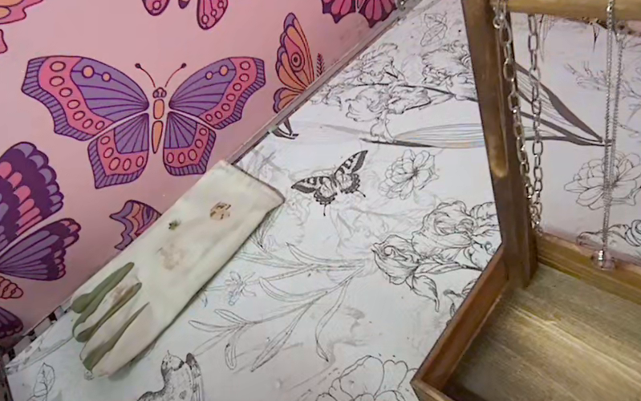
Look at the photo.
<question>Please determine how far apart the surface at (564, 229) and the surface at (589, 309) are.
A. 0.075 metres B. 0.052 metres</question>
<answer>A. 0.075 metres</answer>
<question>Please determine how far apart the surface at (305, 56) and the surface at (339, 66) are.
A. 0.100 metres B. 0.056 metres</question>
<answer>B. 0.056 metres</answer>
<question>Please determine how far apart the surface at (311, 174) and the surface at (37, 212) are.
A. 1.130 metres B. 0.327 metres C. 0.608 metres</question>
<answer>B. 0.327 metres</answer>
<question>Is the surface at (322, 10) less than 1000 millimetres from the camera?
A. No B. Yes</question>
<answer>B. Yes</answer>
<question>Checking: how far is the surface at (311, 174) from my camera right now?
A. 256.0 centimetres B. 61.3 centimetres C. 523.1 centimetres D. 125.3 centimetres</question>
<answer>B. 61.3 centimetres</answer>
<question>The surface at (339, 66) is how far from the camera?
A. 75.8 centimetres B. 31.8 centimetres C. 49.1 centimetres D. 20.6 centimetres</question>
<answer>A. 75.8 centimetres</answer>
